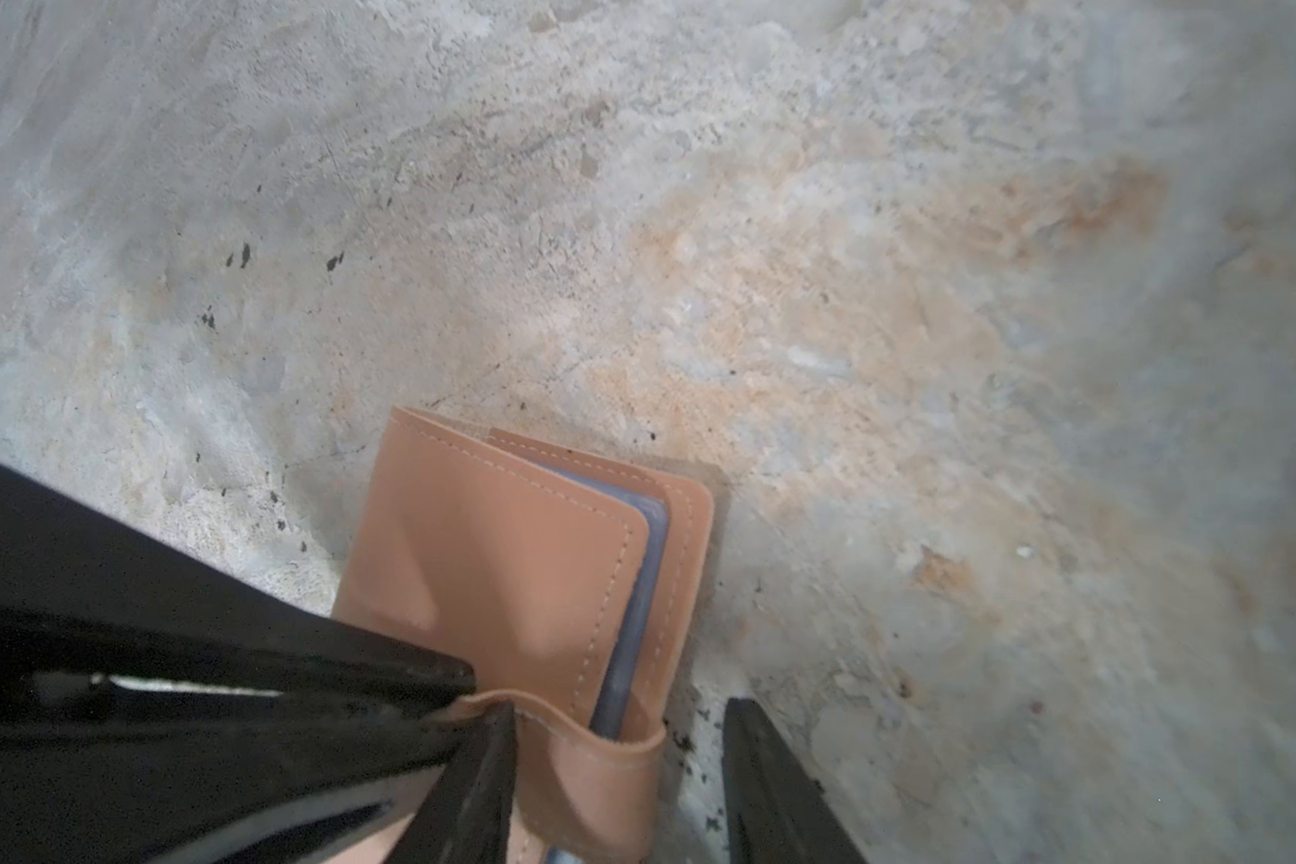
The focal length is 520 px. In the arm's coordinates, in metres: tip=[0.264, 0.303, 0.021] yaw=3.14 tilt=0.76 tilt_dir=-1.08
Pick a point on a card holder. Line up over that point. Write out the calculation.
Card holder: pixel (527, 610)
Going straight down, the gripper lands at: (614, 732)
Gap right in the picture ≈ -0.016 m
Gap up in the picture ≈ 0.020 m
Picture right, in the arm's axes = (cos(yaw), sin(yaw)) = (cos(3.14), sin(3.14)) = (-1.000, 0.002)
Picture up, in the arm's axes = (-sin(yaw), cos(yaw)) = (-0.002, -1.000)
Move = gap right × picture right + gap up × picture up = -0.016 × (-1.000, 0.002) + 0.020 × (-0.002, -1.000) = (0.016, -0.020) m
Target = tip + move = (0.264, 0.303) + (0.016, -0.020) = (0.280, 0.283) m
Distance to move = √(0.016² + (-0.020)²) = 0.026 m
Lined up already (within 0.02 m)? 0.026 ≥ 0.02, so no
